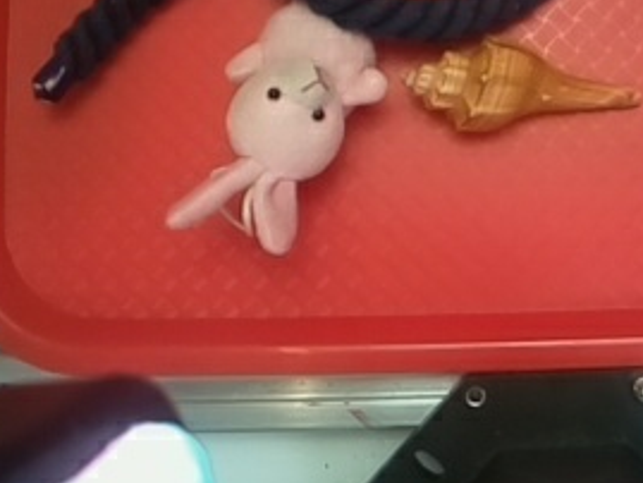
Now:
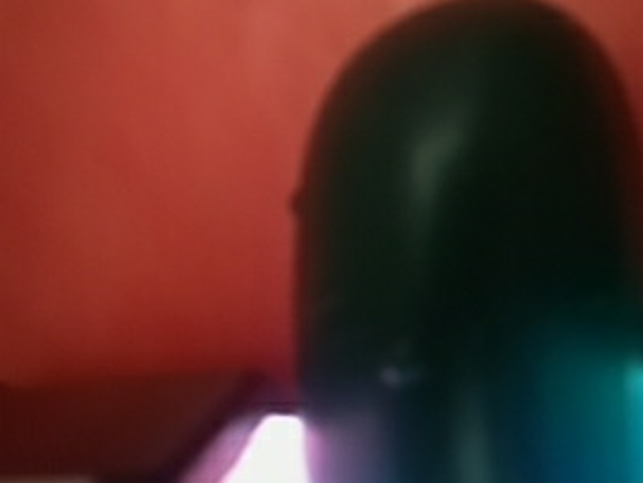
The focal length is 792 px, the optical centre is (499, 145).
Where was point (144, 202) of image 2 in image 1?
out of view
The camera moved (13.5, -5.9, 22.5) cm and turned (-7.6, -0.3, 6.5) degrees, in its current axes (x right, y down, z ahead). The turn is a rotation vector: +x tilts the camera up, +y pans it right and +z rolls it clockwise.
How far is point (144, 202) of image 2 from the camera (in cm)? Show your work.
Match in image 1: out of view, so can't triangulate
Depth by eye ≈ 8.3 cm
